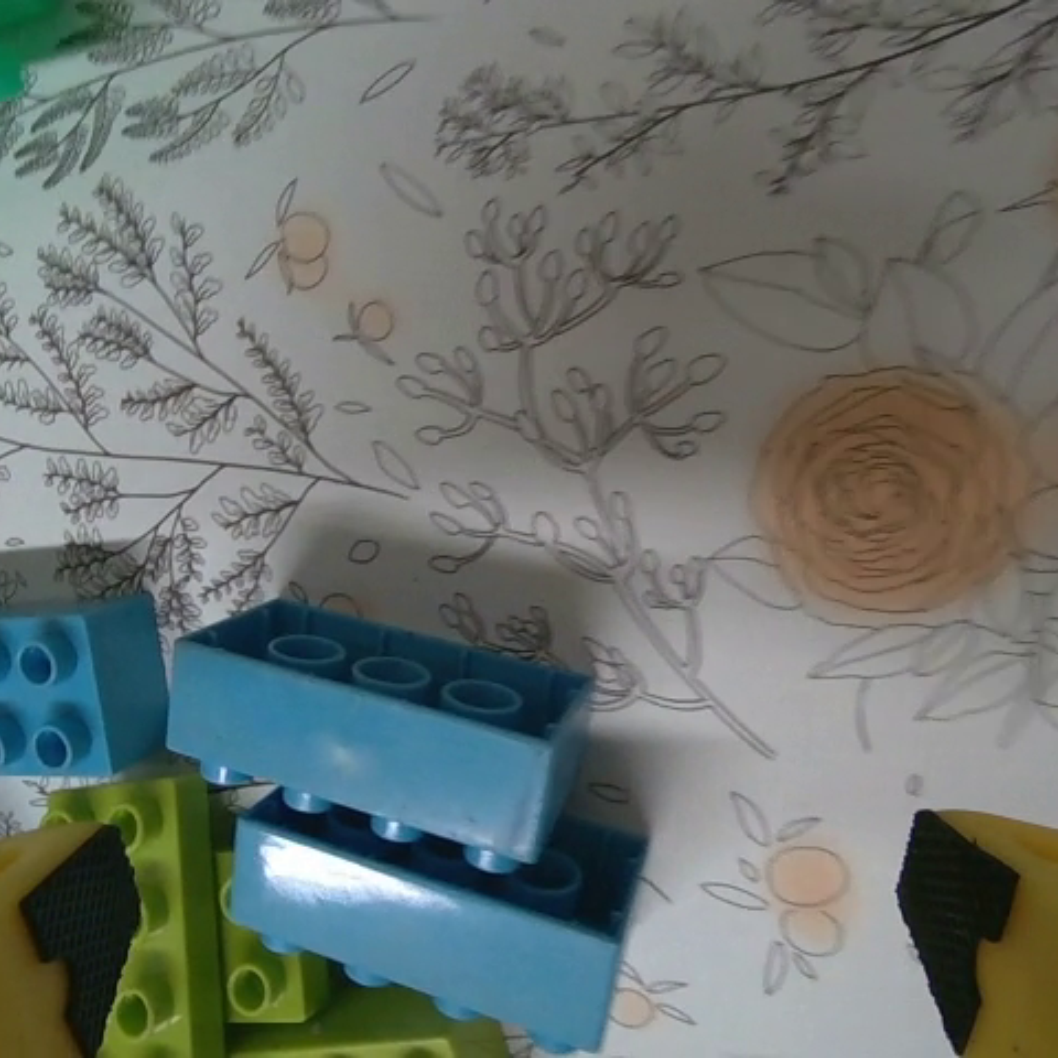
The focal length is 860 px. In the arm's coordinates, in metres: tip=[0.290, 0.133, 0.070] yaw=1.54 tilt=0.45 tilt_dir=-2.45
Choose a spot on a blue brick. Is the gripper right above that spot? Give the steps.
Blue brick: at (424, 732)
Going straight down, the gripper lands at: (597, 728)
Offset right in the picture ~ -0.023 m
Offset up in the picture ~ 0.002 m
Picture right, in the arm's axes = (cos(yaw), sin(yaw)) = (cos(1.54), sin(1.54)) = (0.031, 1.000)
Picture up, in the arm's axes = (-sin(yaw), cos(yaw)) = (-1.000, 0.031)
Move = offset right * picture right + offset up * picture up = -0.023 * (0.031, 1.000) + 0.002 * (-1.000, 0.031) = (-0.003, -0.023) m
Goal = tip + move = (0.290, 0.133) + (-0.003, -0.023) = (0.287, 0.110) m
Distance to move = sqrt((-0.003)**2 + (-0.023)**2) = 0.023 m
Lined up (within 0.02 m)? 0.023 >= 0.02, so no
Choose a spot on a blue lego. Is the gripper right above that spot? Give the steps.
Blue lego: at (27, 688)
Going straight down, the gripper lands at: (597, 728)
Offset right in the picture ~ -0.109 m
Offset up in the picture ~ 0.000 m
Picture right, in the arm's axes = (cos(yaw), sin(yaw)) = (cos(1.54), sin(1.54)) = (0.031, 1.000)
Picture up, in the arm's axes = (-sin(yaw), cos(yaw)) = (-1.000, 0.031)
Move = offset right * picture right + offset up * picture up = -0.109 * (0.031, 1.000) + 0.000 * (-1.000, 0.031) = (-0.003, -0.109) m
Goal = tip + move = (0.290, 0.133) + (-0.003, -0.109) = (0.287, 0.024) m
Distance to move = sqrt((-0.003)**2 + (-0.109)**2) = 0.109 m
Lined up (within 0.02 m)? 0.109 >= 0.02, so no
